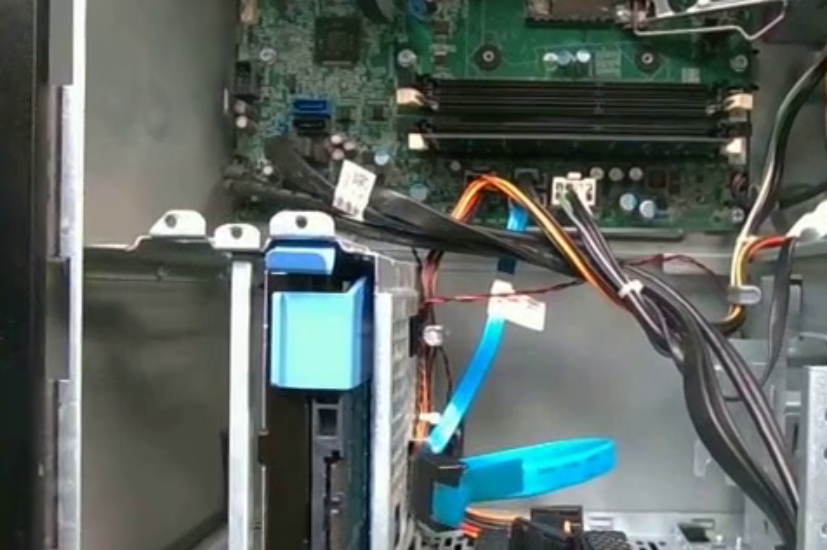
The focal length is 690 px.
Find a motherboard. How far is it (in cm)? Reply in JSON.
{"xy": [440, 37], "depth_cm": 32.5}
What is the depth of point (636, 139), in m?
0.293
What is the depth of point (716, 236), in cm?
33.3
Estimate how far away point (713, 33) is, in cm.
31.6
